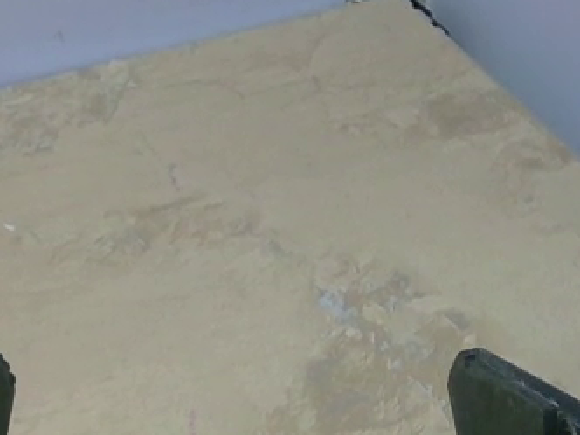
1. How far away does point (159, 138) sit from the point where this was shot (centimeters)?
around 43.5cm
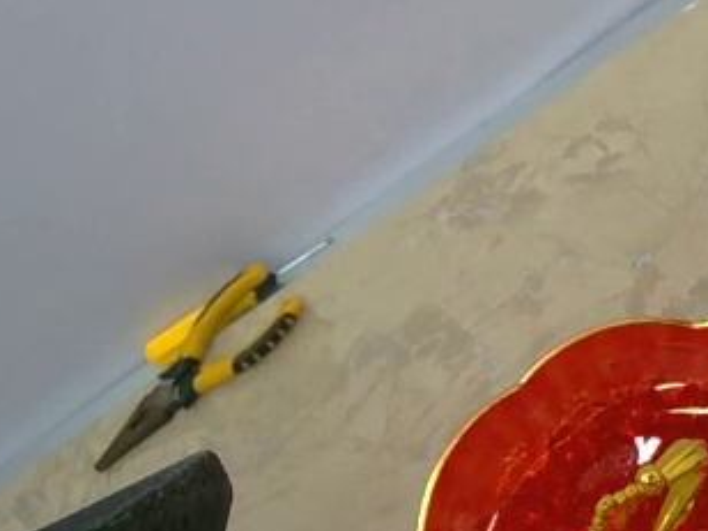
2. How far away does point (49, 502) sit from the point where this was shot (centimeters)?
around 68.0cm
